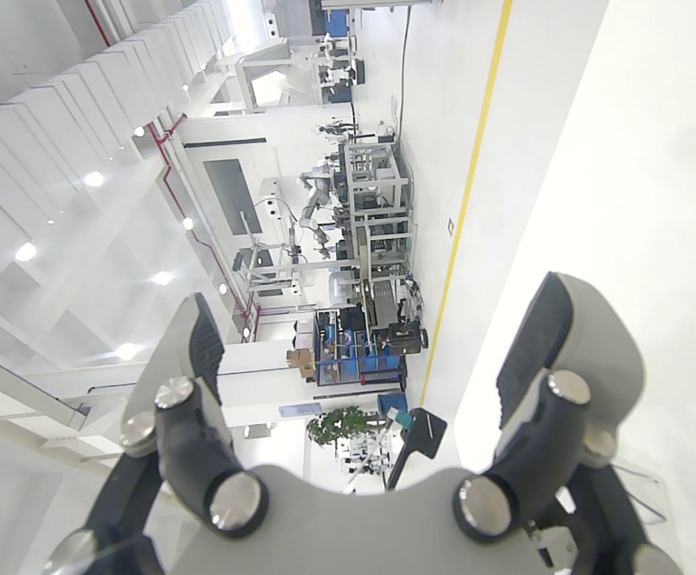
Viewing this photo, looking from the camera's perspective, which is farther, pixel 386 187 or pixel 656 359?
pixel 386 187

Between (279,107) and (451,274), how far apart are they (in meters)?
4.758

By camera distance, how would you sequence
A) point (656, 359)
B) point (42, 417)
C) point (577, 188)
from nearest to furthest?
1. point (656, 359)
2. point (577, 188)
3. point (42, 417)

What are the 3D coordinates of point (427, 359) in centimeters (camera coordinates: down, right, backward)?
(89.8, 102.9, -414.1)

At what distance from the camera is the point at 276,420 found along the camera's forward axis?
6.065 meters

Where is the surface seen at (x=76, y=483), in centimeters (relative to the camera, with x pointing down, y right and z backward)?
(285.2, -397.0, -515.3)

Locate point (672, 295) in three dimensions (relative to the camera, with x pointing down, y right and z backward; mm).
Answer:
(5, 232, -221)

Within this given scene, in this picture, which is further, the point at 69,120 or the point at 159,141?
the point at 159,141

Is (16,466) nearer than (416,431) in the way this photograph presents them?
No

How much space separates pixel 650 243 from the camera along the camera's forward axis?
234 millimetres

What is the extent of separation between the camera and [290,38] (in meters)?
5.403

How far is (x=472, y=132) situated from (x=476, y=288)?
3.656 ft

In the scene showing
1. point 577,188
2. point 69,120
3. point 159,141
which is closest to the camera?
point 577,188

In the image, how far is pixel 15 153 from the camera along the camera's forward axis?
10.620 feet

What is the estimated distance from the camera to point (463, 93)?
219.3 cm

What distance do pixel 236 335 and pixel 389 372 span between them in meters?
3.289

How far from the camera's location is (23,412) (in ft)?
13.967

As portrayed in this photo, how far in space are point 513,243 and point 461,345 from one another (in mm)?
1327

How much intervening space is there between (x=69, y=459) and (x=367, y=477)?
15.350 ft

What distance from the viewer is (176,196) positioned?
586.2cm

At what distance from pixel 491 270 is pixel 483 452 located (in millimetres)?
1682

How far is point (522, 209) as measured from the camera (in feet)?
5.469

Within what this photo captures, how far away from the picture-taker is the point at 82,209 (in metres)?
4.268
